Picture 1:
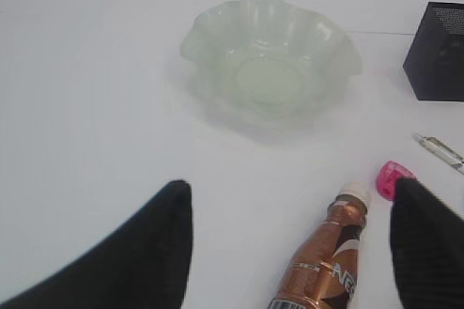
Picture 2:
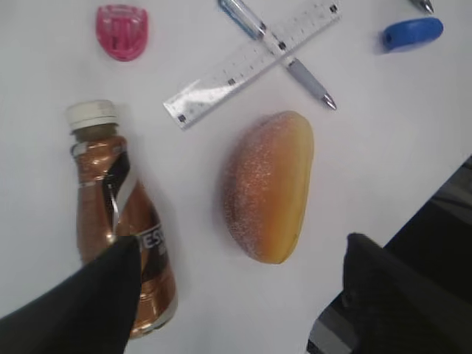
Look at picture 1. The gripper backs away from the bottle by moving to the left.
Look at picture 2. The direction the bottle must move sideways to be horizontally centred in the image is right.
